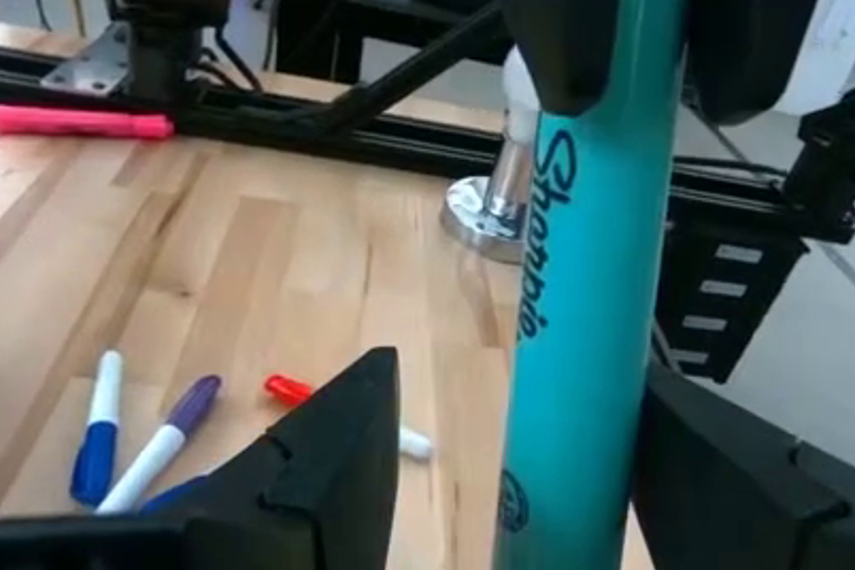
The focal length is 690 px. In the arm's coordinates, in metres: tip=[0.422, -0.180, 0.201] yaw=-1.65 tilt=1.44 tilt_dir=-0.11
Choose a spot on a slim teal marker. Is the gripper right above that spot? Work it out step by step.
Slim teal marker: pixel (583, 237)
Going straight down, the gripper lands at: (515, 381)
Offset right in the image ~ -0.003 m
Offset up in the image ~ -0.012 m, ignoring height (the point only appears above the landing spot because of the viewpoint)
Image right, in the arm's axes = (cos(yaw), sin(yaw)) = (cos(-1.65), sin(-1.65)) = (-0.079, -0.997)
Image up, in the arm's axes = (-sin(yaw), cos(yaw)) = (0.997, -0.079)
Move = offset right * image right + offset up * image up = -0.003 * (-0.079, -0.997) + (-0.012) * (0.997, -0.079) = (-0.012, 0.004) m
New position = tip + move = (0.422, -0.180) + (-0.012, 0.004) = (0.410, -0.176) m
Distance to move = sqrt((-0.012)**2 + 0.004**2) = 0.013 m
Lined up (within 0.02 m)? 0.013 < 0.02, so yes
